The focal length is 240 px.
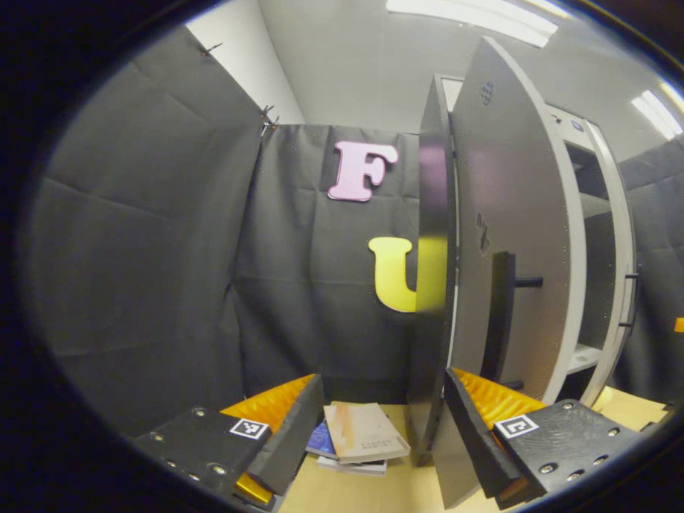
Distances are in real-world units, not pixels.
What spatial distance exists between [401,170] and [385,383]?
0.986 metres

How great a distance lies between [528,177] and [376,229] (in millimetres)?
746

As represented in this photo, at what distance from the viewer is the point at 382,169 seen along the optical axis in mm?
937

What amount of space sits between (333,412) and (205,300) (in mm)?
544

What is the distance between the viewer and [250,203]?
2.846 feet

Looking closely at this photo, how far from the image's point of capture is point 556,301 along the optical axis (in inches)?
4.38

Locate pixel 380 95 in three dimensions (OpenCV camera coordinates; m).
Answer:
(0.288, -1.690, 1.710)

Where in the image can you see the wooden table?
[376,495]

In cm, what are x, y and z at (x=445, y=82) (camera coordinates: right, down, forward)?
(22.1, -47.2, 37.6)

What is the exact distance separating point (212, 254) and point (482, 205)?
75.9cm

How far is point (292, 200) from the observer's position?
891 millimetres

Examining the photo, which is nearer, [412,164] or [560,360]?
[560,360]

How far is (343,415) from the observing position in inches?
21.42

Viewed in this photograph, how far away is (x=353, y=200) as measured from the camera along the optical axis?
0.913 meters

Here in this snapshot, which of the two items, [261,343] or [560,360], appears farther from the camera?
[261,343]

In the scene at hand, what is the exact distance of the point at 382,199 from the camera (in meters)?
0.916

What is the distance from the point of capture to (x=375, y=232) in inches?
35.05

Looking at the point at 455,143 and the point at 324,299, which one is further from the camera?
the point at 324,299
